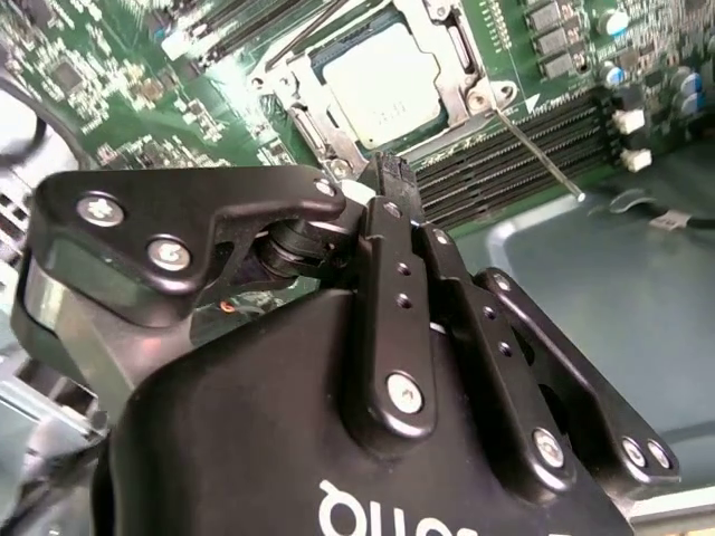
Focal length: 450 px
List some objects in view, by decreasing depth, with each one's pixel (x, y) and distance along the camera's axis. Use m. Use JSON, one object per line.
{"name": "black cable", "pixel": [36, 499], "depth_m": 0.243}
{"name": "black memory slot", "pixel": [473, 210], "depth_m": 0.229}
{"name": "black memory slot", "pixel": [485, 193], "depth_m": 0.222}
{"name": "black memory slot", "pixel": [514, 156], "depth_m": 0.210}
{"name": "black cable", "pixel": [46, 117], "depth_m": 0.198}
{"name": "black memory slot", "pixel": [585, 104], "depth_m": 0.193}
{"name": "black cable", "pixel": [649, 209], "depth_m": 0.193}
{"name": "green motherboard", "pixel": [602, 86], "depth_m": 0.188}
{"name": "black memory slot", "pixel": [244, 35], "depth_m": 0.180}

